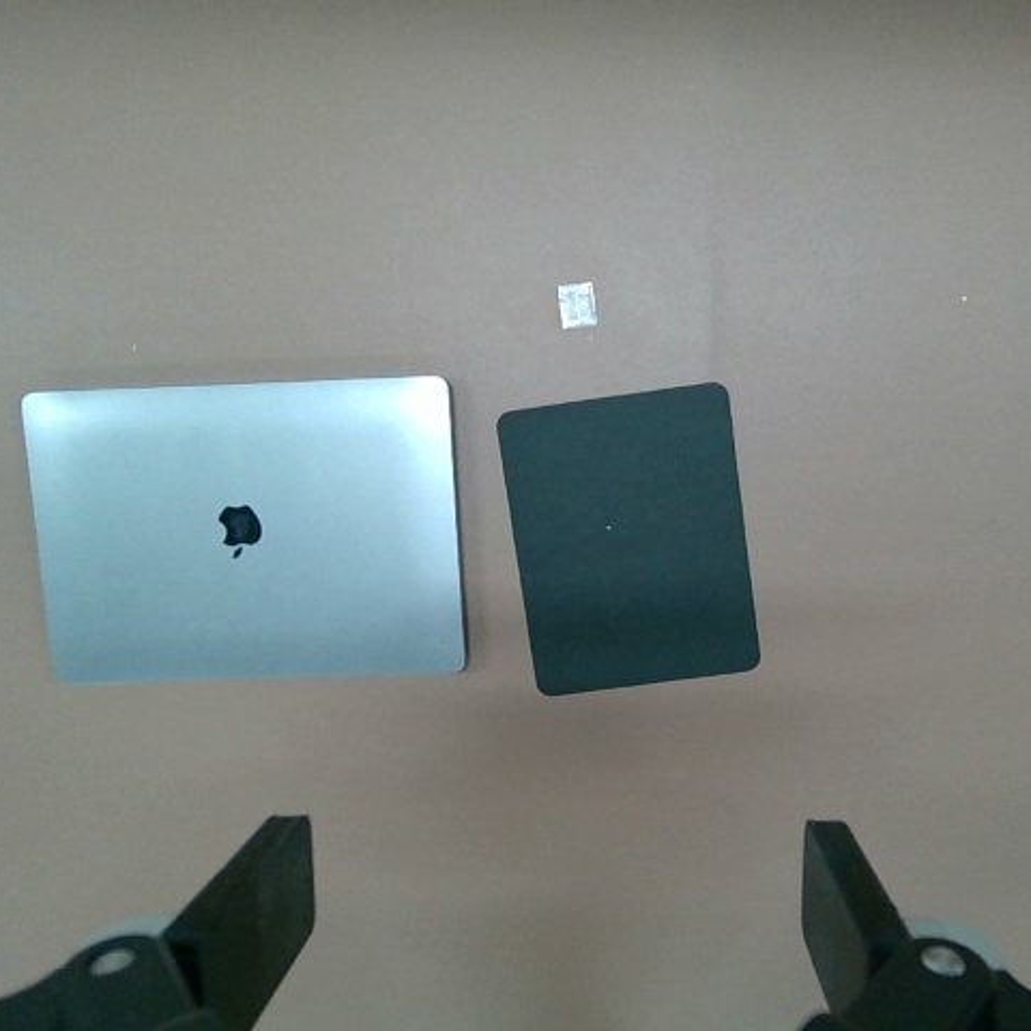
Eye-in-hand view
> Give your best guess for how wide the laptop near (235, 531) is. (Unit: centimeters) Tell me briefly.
Edge to edge, the laptop near (235, 531) spans 20.9 centimeters.
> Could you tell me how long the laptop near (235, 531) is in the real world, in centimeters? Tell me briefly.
Based on the photo, the length of the laptop near (235, 531) is estimated at 30.4 centimeters.
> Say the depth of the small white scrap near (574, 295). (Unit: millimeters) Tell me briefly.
In camera coordinates, the small white scrap near (574, 295) has a depth of 573 millimeters.
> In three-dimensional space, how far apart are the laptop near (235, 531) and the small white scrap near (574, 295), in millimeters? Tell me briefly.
Going straight from the laptop near (235, 531) to the small white scrap near (574, 295) covers 291 millimeters.
